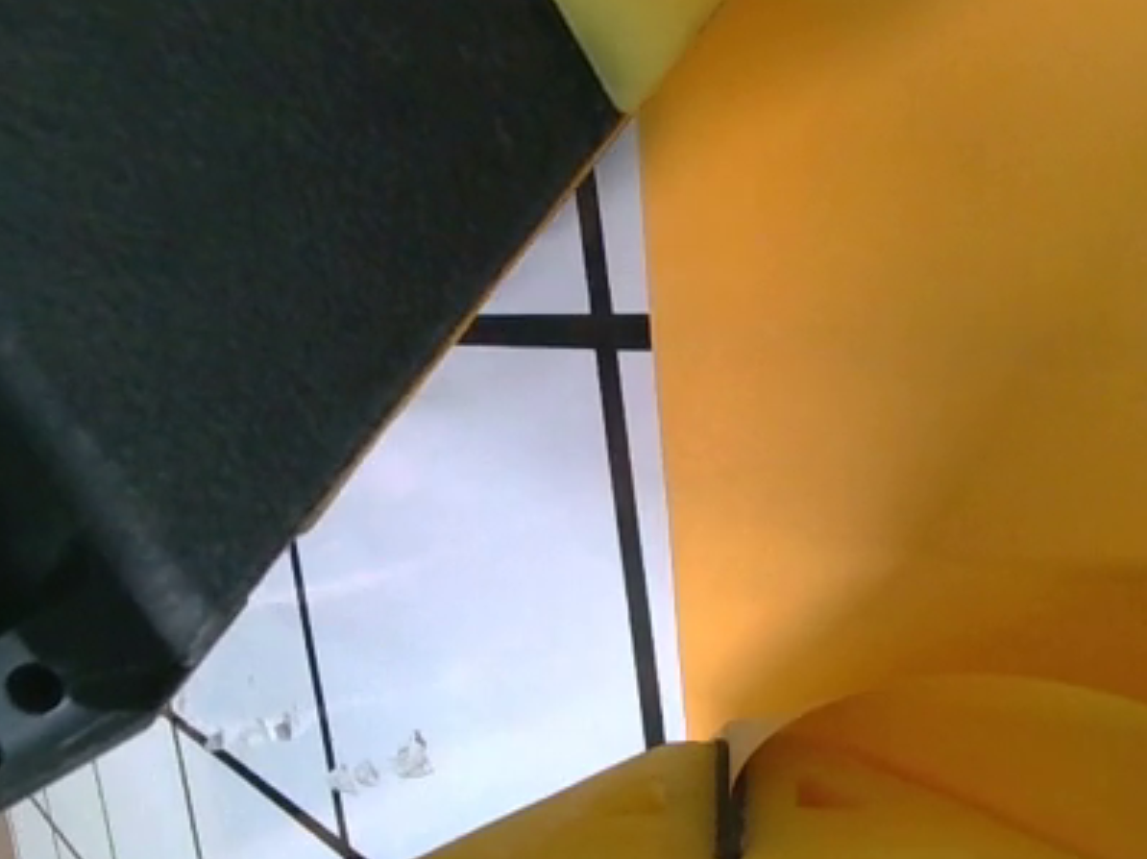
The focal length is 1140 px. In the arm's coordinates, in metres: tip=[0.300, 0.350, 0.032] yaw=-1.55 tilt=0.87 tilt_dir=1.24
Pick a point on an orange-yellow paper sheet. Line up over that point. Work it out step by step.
Orange-yellow paper sheet: pixel (1142, 177)
Where the gripper would land: (883, 725)
Offset right in the image ~ 0.023 m
Offset up in the image ~ 0.051 m
Image right, in the arm's axes = (cos(yaw), sin(yaw)) = (cos(-1.55), sin(-1.55)) = (0.021, -1.000)
Image up, in the arm's axes = (-sin(yaw), cos(yaw)) = (1.000, 0.021)
Move = offset right * image right + offset up * image up = 0.023 * (0.021, -1.000) + 0.051 * (1.000, 0.021) = (0.051, -0.022) m
Goal = tip + move = (0.300, 0.350) + (0.051, -0.022) = (0.351, 0.328) m
Length of the move = sqrt(0.051**2 + (-0.022)**2) = 0.056 m
Lined up to begin with (within 0.02 m)? 0.056 >= 0.02, so no
